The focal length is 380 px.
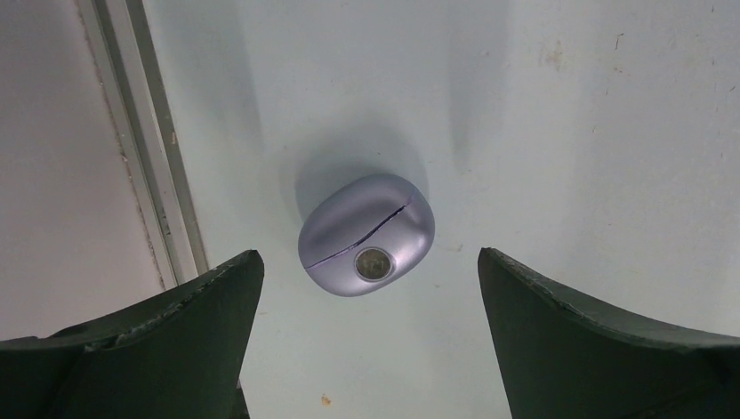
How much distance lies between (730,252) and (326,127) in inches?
7.63

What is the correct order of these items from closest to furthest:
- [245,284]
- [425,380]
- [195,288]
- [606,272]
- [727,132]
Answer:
[195,288] → [245,284] → [727,132] → [606,272] → [425,380]

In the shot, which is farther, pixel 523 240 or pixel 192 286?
pixel 523 240

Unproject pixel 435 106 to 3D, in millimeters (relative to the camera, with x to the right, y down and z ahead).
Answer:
(28, -45, 165)

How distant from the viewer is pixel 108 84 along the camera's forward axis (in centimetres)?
19.9

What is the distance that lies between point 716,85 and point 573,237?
0.08 metres

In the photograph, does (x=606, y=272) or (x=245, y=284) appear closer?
(x=245, y=284)

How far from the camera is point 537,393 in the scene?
9.5 cm

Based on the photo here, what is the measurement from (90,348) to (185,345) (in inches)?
1.27

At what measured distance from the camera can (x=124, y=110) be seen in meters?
0.20

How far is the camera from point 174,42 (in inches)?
6.63

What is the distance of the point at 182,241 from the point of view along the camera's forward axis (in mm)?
215

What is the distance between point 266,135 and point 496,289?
120mm

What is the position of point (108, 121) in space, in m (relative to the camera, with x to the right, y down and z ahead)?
(-0.143, -0.048, 0.208)

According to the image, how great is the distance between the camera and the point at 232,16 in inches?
6.37

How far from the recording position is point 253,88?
0.17 meters

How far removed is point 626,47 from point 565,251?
0.297 ft

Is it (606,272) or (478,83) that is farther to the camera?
(606,272)

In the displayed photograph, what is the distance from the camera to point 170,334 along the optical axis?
0.276 ft

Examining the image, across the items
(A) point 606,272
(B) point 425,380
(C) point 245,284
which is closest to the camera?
(C) point 245,284

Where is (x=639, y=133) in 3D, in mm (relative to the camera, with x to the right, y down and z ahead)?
(114, -32, 160)

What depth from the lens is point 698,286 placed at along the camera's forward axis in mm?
181
